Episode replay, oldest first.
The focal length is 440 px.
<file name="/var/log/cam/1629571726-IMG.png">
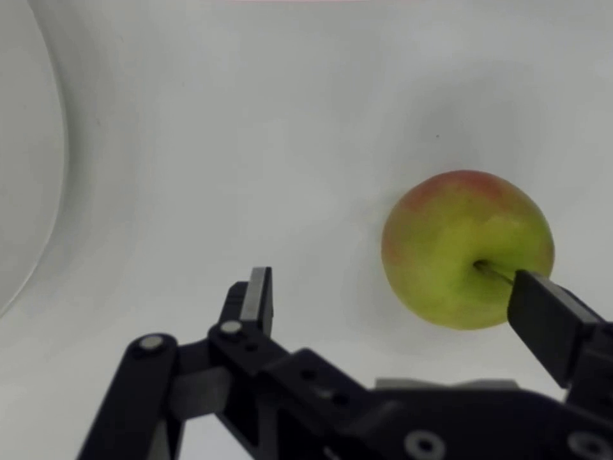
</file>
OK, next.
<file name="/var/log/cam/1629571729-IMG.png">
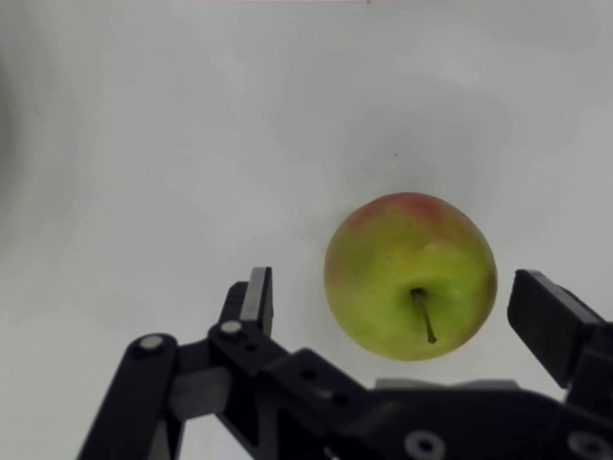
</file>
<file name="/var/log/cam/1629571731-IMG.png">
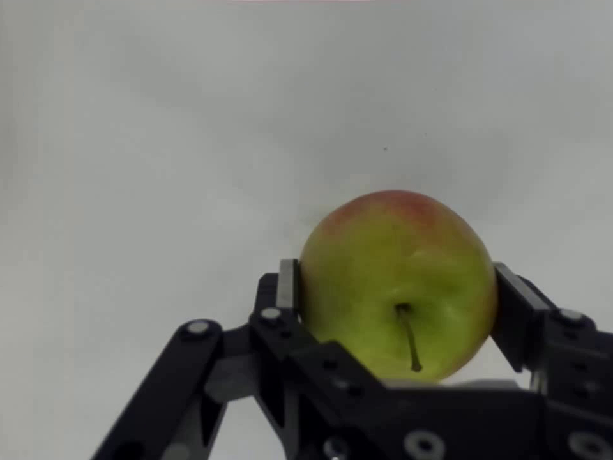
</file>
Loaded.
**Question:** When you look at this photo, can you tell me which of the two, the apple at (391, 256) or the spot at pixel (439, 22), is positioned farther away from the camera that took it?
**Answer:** The spot at pixel (439, 22)

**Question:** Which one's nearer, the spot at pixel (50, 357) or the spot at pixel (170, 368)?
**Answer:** The spot at pixel (170, 368)

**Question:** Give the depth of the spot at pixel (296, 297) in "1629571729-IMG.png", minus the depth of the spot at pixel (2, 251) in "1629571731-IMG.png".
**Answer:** 4.2 cm

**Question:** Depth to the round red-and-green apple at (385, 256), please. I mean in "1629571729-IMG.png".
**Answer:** 15.5 cm

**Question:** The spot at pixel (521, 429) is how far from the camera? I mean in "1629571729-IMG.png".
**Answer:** 7.9 cm

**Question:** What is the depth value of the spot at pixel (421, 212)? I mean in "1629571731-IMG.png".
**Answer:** 14.4 cm

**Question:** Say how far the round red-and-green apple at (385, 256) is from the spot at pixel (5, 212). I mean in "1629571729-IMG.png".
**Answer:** 18.2 cm

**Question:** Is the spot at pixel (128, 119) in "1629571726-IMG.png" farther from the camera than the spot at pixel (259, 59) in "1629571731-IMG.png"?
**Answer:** Yes

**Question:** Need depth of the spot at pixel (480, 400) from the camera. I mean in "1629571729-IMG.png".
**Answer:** 8.6 cm

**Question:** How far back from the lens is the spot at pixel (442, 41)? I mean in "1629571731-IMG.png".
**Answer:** 17.8 cm

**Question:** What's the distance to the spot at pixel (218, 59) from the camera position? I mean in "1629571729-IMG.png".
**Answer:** 19.7 cm

